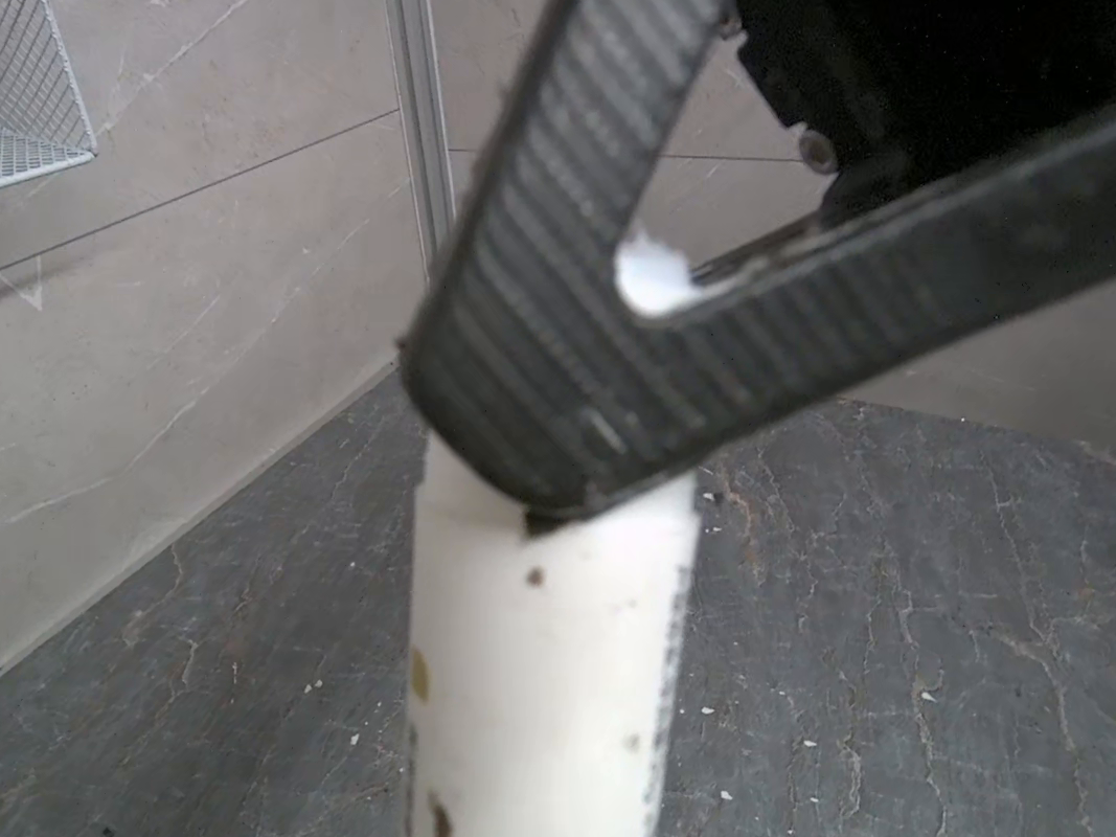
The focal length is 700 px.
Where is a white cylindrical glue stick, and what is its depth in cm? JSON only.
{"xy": [547, 621], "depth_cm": 5.5}
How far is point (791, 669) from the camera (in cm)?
43.2
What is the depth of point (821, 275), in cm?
4.6
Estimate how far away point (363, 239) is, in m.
0.759
